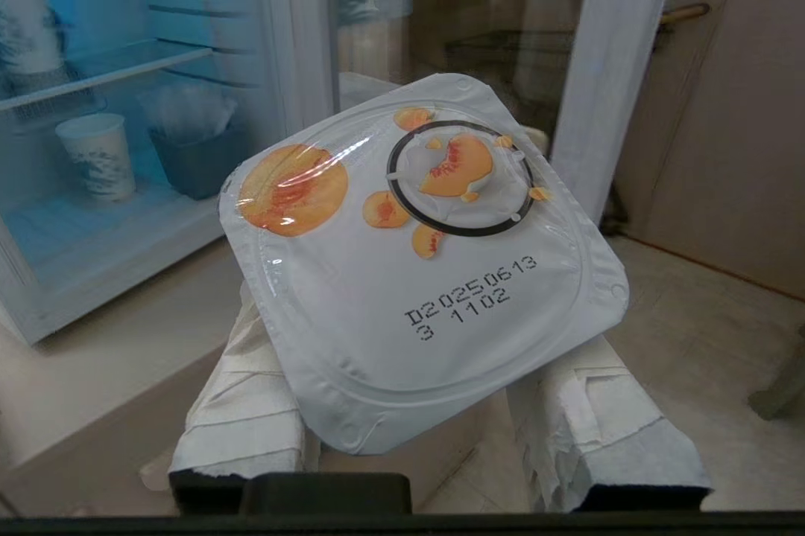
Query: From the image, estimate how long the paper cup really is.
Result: I make the paper cup about 10.0 centimetres.
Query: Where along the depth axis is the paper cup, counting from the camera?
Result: It's 56.1 centimetres away.
